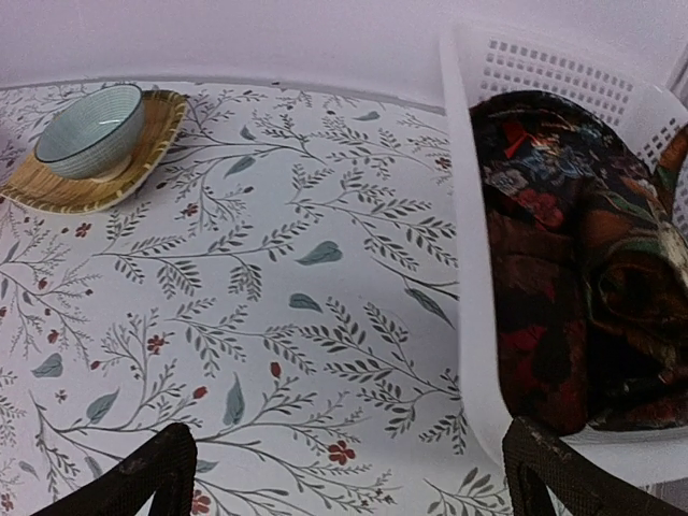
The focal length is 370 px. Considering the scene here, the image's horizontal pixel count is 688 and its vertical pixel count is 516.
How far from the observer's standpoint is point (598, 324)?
14.6cm

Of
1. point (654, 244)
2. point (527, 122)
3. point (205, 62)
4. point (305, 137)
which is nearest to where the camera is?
point (654, 244)

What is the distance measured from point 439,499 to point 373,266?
0.158 metres

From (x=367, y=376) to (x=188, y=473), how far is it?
0.457ft

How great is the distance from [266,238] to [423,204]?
124 mm

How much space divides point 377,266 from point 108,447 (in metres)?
0.221

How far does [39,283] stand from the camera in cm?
23.7

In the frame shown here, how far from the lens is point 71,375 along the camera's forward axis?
199 millimetres

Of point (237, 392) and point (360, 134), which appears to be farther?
point (360, 134)

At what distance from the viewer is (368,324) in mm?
230

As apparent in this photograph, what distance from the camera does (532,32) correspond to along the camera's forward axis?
0.882 feet

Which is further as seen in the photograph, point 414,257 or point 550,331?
point 414,257

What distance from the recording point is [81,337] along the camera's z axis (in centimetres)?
21.5

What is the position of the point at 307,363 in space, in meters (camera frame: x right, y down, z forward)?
(-0.023, 0.066, 0.215)

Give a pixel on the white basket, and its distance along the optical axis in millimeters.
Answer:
[468,269], 132 millimeters

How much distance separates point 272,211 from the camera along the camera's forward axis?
0.278m

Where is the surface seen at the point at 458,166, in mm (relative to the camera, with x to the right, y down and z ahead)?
(52, -41, 162)

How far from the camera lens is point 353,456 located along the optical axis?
0.185m
